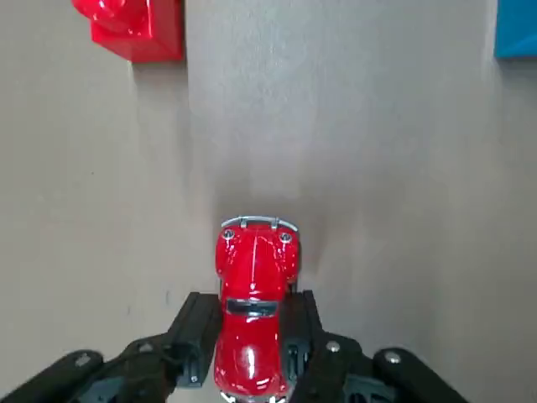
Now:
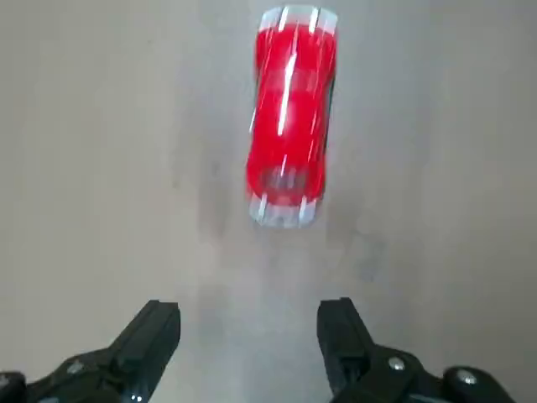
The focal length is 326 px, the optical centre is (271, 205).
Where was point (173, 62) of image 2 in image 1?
[116, 193]
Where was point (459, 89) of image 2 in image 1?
[409, 218]
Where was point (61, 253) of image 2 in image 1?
[15, 380]
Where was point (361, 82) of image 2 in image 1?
[308, 213]
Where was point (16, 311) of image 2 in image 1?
out of view
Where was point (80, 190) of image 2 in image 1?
[32, 317]
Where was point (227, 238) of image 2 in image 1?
hidden
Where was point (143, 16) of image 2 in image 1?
[83, 148]
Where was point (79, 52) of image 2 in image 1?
[21, 184]
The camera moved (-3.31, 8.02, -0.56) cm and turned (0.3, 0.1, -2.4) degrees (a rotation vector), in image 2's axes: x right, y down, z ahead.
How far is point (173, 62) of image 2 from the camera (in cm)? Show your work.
Match in image 1: (116, 193)
Lens distortion: small
Corrected for the turn = (116, 193) rotated by (-0.3, -0.1, 2.4) degrees = (116, 188)
Disparity in y = 188 - 62 = 126 px
Pixels from centre = 188 - 205 = -17 px
Depth = (focal length × move down - pixels from centre × move ahead) / disparity = (326 × 8.02 - (-17) × (-0.56)) / 126 = (2614.52 - 9.52) / 126 = 2605 / 126 = 20.7 cm
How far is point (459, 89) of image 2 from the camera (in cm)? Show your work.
Match in image 1: (409, 218)
Lens distortion: small
Corrected for the turn = (409, 218) rotated by (-0.3, -0.1, 2.4) degrees = (408, 225)
Disparity in y = 225 - 89 = 136 px
Pixels from centre = 225 - 205 = 20 px
Depth = (focal length × move down - pixels from centre × move ahead) / disparity = (326 × 8.02 - 20 × (-0.56)) / 136 = (2614.52 - (-11.2)) / 136 = 2625.72 / 136 = 19.3 cm
